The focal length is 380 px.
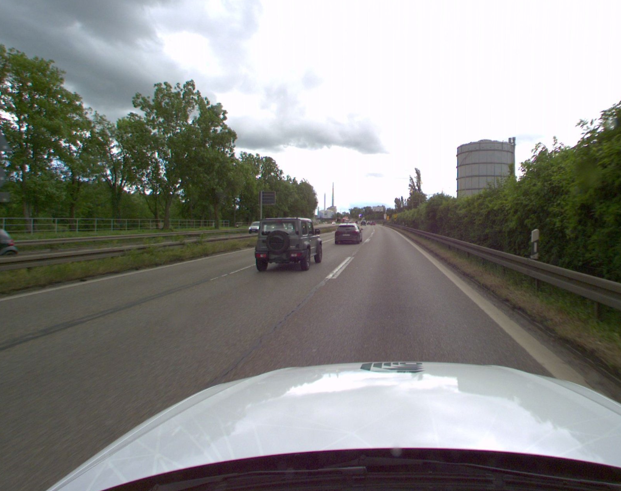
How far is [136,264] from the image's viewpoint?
14859 mm

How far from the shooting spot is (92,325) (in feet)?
21.9

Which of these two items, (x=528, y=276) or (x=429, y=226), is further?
(x=429, y=226)

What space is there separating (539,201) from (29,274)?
12170 mm

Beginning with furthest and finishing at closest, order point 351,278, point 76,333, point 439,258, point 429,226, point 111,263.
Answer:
point 429,226 > point 439,258 > point 111,263 > point 351,278 > point 76,333

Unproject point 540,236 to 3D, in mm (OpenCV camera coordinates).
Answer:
(4762, -167, 7025)

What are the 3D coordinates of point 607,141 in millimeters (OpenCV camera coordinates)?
(3790, -1297, 4096)

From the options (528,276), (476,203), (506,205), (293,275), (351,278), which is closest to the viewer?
(528,276)

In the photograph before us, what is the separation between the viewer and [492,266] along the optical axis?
1005 centimetres

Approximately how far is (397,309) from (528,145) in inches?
172

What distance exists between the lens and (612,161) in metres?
4.05

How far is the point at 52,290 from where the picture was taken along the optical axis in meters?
10.6

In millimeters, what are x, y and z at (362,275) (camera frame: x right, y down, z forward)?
(1576, 839, 10813)

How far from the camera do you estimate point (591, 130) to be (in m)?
4.86

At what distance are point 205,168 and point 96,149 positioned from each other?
1368 cm

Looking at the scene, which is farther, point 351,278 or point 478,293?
point 351,278

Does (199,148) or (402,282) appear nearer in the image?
(402,282)

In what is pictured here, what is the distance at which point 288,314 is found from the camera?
21.7ft

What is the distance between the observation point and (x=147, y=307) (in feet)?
25.9

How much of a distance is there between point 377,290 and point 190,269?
8056mm

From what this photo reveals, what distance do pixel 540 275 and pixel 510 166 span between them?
23884mm

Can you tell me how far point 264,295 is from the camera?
28.0ft

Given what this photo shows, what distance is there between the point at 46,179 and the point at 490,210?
38.9 m
